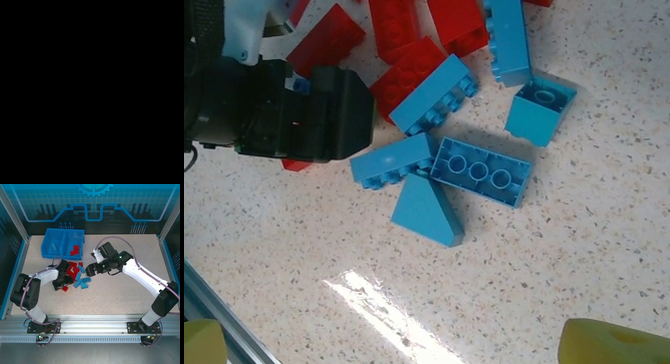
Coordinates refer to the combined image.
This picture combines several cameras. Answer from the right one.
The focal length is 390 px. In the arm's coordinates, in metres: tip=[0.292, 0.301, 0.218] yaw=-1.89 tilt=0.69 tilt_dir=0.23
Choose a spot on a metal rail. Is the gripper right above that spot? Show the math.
Metal rail: pixel (184, 290)
Where the gripper would land: (504, 270)
Offset right in the image ≈ -0.324 m
Offset up in the image ≈ -0.030 m
Image right, in the arm's axes = (cos(yaw), sin(yaw)) = (cos(-1.89), sin(-1.89)) = (-0.314, -0.949)
Image up, in the arm's axes = (-sin(yaw), cos(yaw)) = (0.949, -0.314)
Move = offset right × image right + offset up × image up = -0.324 × (-0.314, -0.949) + (-0.030) × (0.949, -0.314) = (0.073, 0.317) m
New position = tip + move = (0.292, 0.301) + (0.073, 0.317) = (0.365, 0.618) m
Length of the move = √(0.073² + 0.317²) = 0.325 m
Lined up (within 0.02 m)? 0.325 ≥ 0.02, so no
